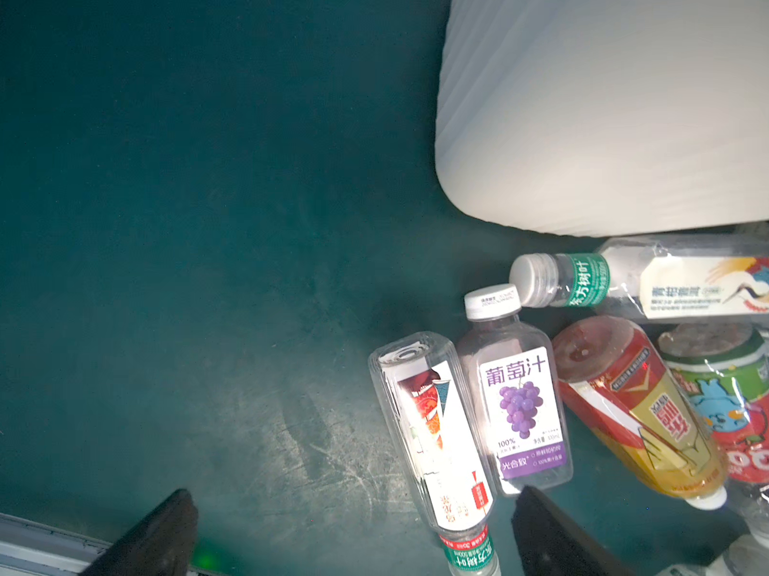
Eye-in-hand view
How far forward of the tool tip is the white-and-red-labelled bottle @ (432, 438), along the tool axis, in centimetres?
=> 9.4 centimetres
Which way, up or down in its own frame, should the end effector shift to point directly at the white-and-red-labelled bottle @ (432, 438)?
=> down
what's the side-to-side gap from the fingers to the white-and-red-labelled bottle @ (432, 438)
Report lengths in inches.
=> right: 2.1 inches
